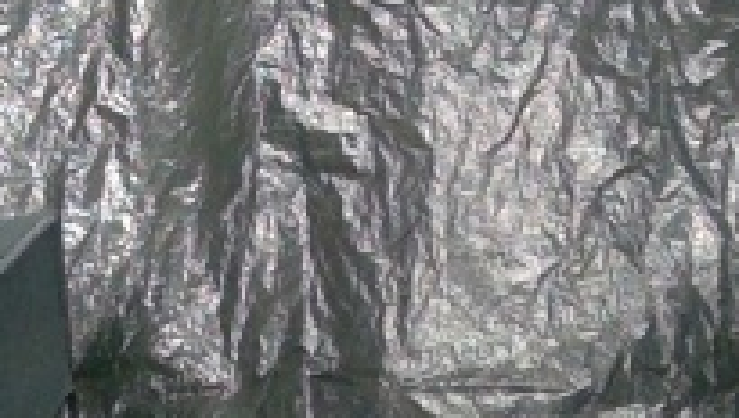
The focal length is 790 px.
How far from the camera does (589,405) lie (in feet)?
0.379

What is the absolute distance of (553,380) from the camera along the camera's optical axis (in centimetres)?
11.6

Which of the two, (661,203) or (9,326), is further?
(661,203)

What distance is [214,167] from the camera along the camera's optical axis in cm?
12.3

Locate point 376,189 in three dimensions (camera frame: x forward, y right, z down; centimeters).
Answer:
(12.4, 0.1, -0.3)

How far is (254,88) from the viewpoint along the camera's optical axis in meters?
0.128

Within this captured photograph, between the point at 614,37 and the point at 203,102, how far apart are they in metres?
0.070

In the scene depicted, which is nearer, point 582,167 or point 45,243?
point 45,243

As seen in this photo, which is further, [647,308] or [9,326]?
[647,308]

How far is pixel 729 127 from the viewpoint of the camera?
0.426ft

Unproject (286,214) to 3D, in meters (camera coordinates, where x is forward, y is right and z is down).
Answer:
(0.121, -0.013, 0.001)

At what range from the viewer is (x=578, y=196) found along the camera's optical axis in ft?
0.407

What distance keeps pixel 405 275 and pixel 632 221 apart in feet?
0.119

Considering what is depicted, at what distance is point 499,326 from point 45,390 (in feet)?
0.208

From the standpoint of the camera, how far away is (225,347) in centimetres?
11.6

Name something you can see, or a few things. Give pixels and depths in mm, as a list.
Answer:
- bag [380, 120]: 128 mm

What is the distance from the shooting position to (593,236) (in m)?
0.122

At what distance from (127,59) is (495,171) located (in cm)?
6.3
